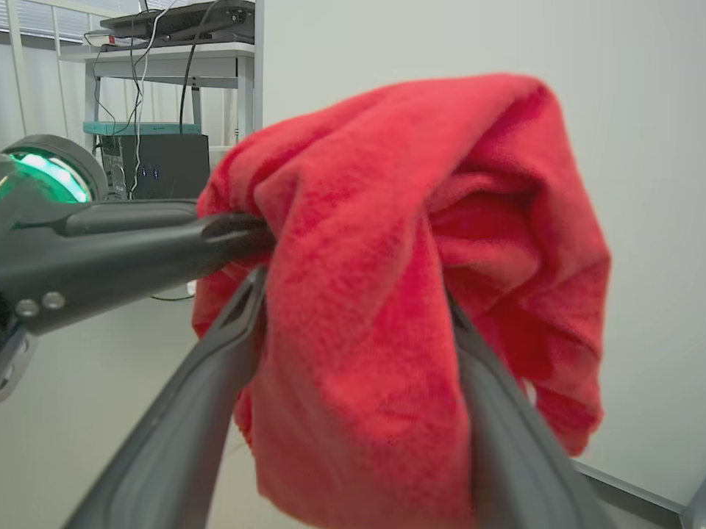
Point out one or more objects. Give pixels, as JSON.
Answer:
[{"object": "clothing", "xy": [409, 221]}]

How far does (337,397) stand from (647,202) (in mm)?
609

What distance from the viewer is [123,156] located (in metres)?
1.648

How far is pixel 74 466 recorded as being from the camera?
62.3cm

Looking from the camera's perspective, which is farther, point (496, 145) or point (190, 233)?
point (190, 233)

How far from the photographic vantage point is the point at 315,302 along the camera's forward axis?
0.211 feet

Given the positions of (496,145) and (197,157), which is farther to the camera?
(197,157)

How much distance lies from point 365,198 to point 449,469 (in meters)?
0.052

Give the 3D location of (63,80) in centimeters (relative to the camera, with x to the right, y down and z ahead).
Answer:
(-188.6, -120.1, 221.7)

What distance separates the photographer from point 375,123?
0.069 meters

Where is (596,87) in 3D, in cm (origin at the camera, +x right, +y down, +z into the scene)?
(33.7, -24.5, 48.8)

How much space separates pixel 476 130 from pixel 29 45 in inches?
131.36

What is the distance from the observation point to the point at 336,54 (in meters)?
0.670

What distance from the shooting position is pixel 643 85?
46.1 cm

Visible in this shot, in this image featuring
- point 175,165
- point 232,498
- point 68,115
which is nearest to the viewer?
point 232,498

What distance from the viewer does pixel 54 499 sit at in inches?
22.23

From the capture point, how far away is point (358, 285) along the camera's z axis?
64mm

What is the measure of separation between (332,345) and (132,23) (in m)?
1.610
